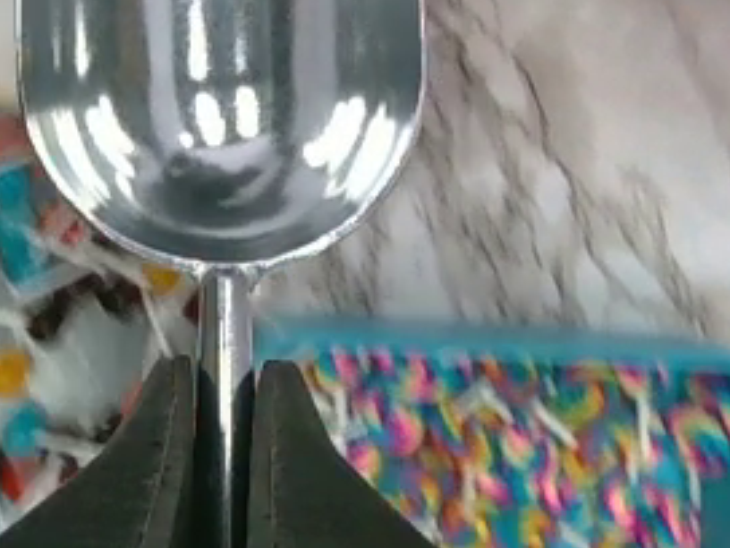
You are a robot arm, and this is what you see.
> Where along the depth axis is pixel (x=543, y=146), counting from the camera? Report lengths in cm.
38.1 centimeters
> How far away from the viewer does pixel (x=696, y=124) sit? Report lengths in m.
0.395 meters
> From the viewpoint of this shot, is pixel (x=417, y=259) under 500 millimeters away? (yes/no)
yes
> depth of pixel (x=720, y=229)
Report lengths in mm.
401 millimeters
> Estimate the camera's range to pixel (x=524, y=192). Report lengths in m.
0.381 meters
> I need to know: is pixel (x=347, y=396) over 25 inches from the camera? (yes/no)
no
